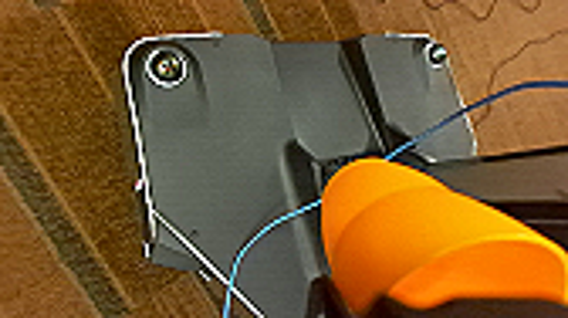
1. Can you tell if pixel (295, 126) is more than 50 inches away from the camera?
no
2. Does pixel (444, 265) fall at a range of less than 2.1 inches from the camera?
no
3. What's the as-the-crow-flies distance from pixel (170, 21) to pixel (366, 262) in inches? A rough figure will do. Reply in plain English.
Straight line: 30 inches.
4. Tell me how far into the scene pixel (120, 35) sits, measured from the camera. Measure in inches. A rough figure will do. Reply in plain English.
Roughly 26 inches.
